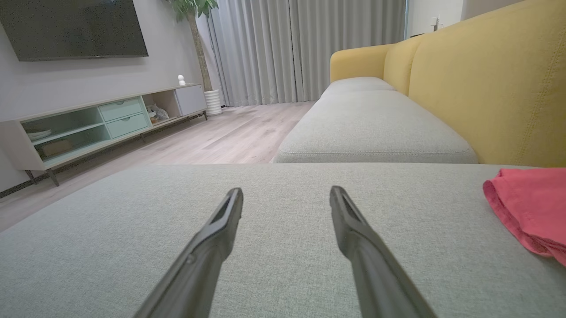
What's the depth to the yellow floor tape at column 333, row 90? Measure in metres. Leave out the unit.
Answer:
Not in view.
